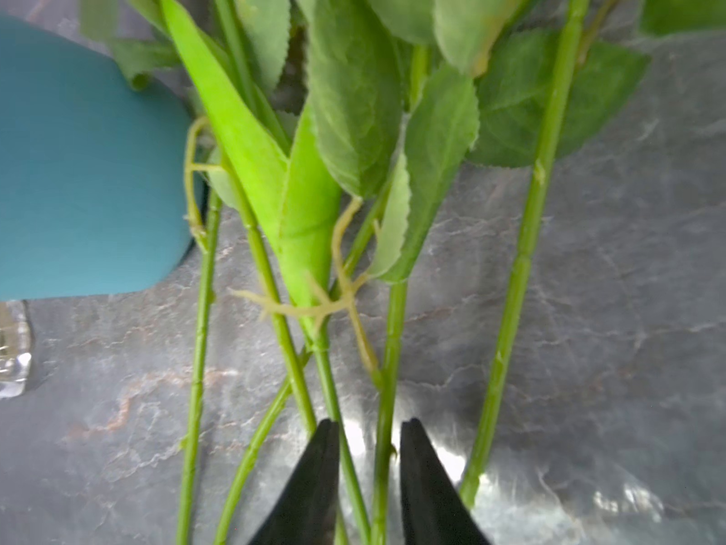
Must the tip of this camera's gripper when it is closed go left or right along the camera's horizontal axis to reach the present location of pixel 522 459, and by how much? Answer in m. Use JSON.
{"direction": "right", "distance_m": 0.049}

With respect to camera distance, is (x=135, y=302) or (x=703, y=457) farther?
(x=135, y=302)

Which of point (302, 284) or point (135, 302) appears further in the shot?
point (135, 302)

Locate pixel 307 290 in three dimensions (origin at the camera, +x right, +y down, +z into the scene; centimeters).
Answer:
(-1.6, 0.5, 9.1)

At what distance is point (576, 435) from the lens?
0.296ft

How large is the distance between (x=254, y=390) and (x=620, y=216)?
0.486 feet

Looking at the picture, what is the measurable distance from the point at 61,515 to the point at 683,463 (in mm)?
353

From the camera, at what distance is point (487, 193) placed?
9.6cm

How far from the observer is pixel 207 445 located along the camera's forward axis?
6.14 inches

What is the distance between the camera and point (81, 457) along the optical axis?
0.682ft

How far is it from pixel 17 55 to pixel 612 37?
165 millimetres

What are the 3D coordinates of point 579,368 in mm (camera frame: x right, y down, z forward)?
(63, 26, 89)

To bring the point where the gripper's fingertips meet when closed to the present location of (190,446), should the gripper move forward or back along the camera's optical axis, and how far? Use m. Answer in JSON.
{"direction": "forward", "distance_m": 0.060}

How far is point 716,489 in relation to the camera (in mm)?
79

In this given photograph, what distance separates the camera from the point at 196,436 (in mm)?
156

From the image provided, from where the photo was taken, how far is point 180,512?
0.162 metres

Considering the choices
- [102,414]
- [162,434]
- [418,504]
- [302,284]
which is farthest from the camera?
[102,414]

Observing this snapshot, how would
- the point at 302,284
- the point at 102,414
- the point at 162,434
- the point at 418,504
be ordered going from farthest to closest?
the point at 102,414
the point at 162,434
the point at 302,284
the point at 418,504

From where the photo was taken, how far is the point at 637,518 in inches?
3.37

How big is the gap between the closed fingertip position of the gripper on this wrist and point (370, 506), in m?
0.043

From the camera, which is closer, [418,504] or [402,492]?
[418,504]

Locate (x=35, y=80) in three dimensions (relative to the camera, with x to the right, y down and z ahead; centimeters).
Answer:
(-9.5, -5.2, 8.7)

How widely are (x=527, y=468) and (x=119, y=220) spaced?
16.1 centimetres

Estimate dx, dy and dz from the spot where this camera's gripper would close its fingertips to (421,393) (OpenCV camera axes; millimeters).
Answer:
(19, -9, 12)

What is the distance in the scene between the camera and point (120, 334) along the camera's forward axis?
0.593 ft

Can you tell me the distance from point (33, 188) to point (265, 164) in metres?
0.069

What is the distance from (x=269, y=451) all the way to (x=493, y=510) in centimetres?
9.3
